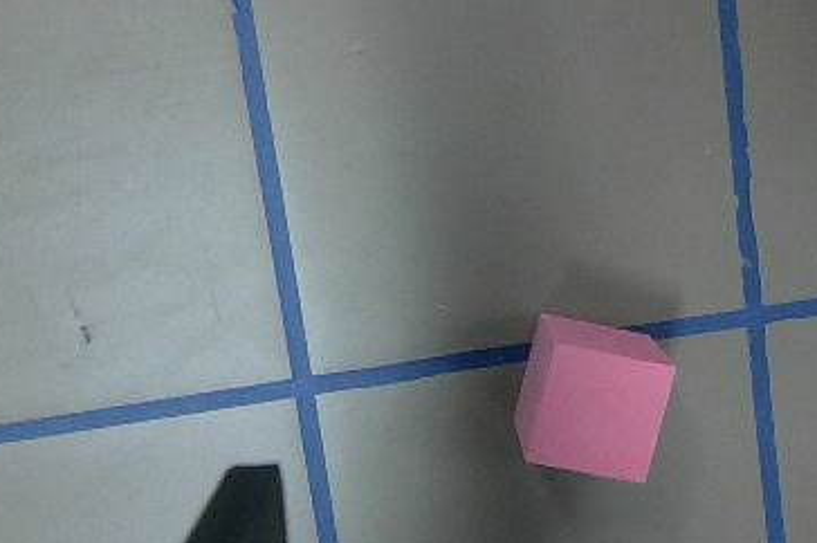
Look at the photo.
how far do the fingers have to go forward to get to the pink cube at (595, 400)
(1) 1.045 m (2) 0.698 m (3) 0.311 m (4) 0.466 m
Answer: (3) 0.311 m
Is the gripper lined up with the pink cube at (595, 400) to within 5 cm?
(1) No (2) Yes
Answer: (1) No
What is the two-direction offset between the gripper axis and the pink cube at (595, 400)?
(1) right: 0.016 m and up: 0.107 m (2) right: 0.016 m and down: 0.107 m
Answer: (2) right: 0.016 m and down: 0.107 m
